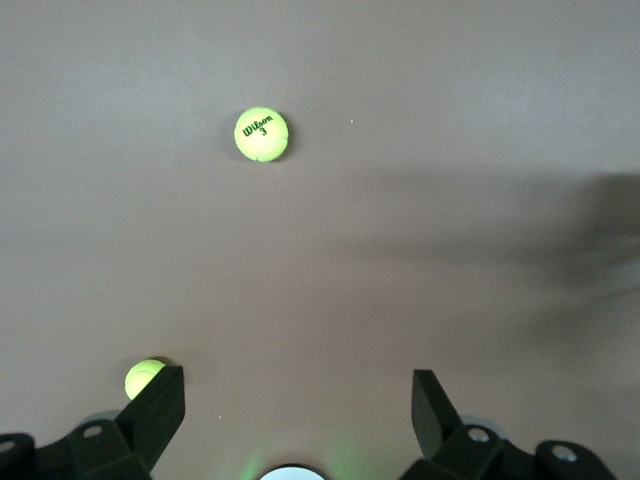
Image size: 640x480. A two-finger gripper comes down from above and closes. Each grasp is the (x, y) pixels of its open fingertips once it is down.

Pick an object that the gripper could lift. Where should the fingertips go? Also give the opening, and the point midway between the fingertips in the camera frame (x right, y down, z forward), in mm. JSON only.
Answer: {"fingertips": [[261, 99], [264, 167]], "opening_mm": 86, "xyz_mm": [-78, -143, 506]}

